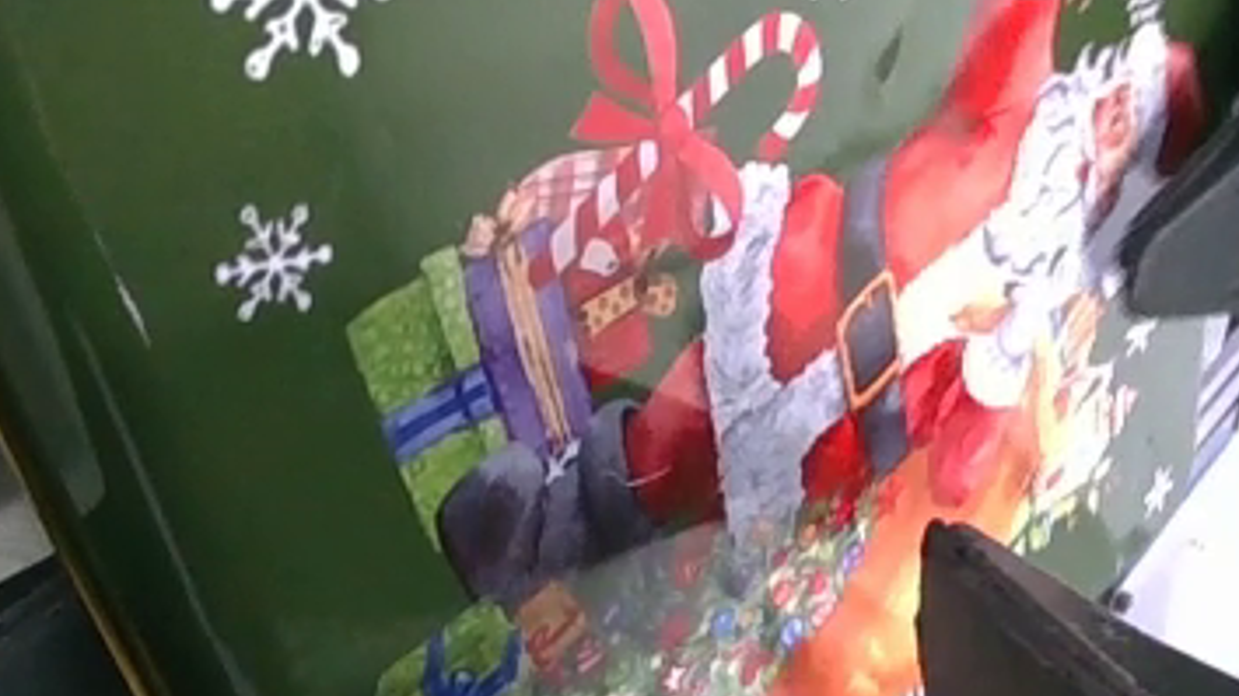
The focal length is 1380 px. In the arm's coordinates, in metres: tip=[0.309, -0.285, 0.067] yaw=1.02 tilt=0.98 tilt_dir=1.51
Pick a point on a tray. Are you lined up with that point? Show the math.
Tray: pixel (516, 57)
Where the gripper would land if lowered straight down: (560, 542)
Error right in the image ≈ -0.015 m
Error up in the image ≈ 0.057 m
Image right, in the arm's axes = (cos(yaw), sin(yaw)) = (cos(1.02), sin(1.02)) = (0.523, 0.852)
Image up, in the arm's axes = (-sin(yaw), cos(yaw)) = (-0.852, 0.523)
Move = error right × image right + error up × image up = -0.015 × (0.523, 0.852) + 0.057 × (-0.852, 0.523) = (-0.056, 0.017) m
Target = tip + move = (0.309, -0.285) + (-0.056, 0.017) = (0.253, -0.268) m
Length of the move = √((-0.056)² + 0.017²) = 0.059 m
Lined up (within 0.02 m)? 0.059 ≥ 0.02, so no
